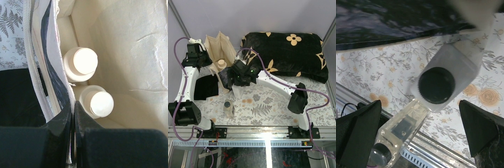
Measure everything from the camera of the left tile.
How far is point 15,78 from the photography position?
323mm

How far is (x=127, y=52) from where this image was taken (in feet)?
0.787

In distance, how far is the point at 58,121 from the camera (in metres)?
0.088

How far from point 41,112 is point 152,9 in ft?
1.017

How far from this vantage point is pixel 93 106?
0.763 ft

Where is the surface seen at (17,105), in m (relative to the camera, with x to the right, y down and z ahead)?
(-0.160, 0.052, 0.320)

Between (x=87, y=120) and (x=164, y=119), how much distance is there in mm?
178

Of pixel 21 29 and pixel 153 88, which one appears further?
pixel 21 29

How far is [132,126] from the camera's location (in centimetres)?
27.9

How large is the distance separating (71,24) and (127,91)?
24.0 cm

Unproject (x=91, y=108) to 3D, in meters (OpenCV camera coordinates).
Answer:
(0.013, 0.042, 0.232)

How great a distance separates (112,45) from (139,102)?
0.120 m

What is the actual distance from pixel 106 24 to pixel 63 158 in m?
0.261

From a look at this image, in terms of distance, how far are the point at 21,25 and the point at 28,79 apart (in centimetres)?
14.5

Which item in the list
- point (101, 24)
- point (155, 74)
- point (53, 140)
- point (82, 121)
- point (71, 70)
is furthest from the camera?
point (101, 24)

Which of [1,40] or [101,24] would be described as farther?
[1,40]

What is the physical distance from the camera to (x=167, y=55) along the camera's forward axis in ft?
0.670

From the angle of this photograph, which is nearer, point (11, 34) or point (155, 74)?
point (155, 74)

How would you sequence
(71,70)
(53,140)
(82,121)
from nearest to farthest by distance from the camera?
(53,140) → (82,121) → (71,70)

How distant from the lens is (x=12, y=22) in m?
0.340

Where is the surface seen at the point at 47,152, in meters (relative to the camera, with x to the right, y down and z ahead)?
(-0.010, 0.019, 0.037)

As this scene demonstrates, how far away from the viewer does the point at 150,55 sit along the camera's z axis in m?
0.214

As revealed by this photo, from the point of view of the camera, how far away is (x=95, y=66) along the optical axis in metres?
0.240
